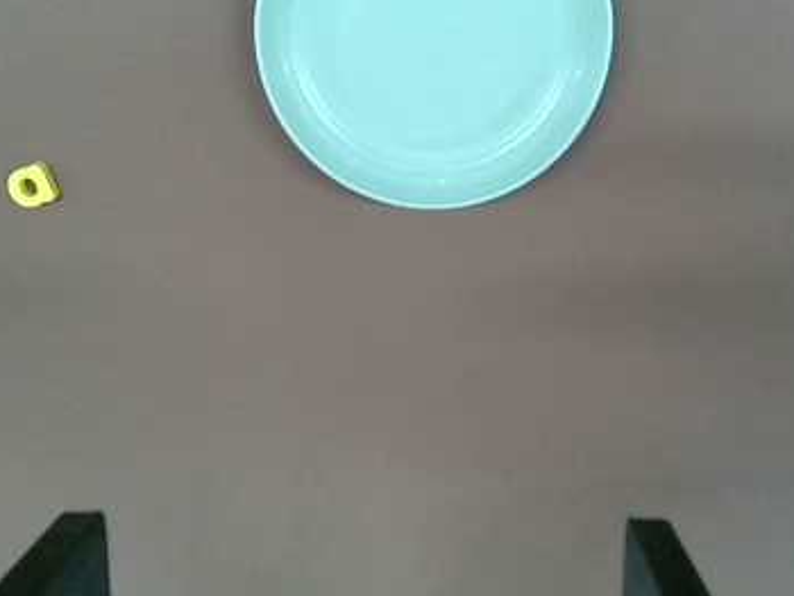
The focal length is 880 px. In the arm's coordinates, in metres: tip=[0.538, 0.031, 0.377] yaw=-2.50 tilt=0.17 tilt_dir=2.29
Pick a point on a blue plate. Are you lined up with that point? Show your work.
Blue plate: at (434, 5)
Going straight down, the gripper lands at: (398, 142)
Error right in the picture ~ 0.022 m
Error up in the picture ~ 0.080 m
Picture right, in the arm's axes = (cos(yaw), sin(yaw)) = (cos(-2.50), sin(-2.50)) = (-0.801, -0.598)
Picture up, in the arm's axes = (-sin(yaw), cos(yaw)) = (0.598, -0.801)
Move = error right * picture right + error up * picture up = 0.022 * (-0.801, -0.598) + 0.080 * (0.598, -0.801) = (0.030, -0.077) m
New position = tip + move = (0.538, 0.031) + (0.030, -0.077) = (0.568, -0.046) m
Distance to move = sqrt(0.030**2 + (-0.077)**2) = 0.083 m
Lined up (within 0.02 m)? 0.083 >= 0.02, so no
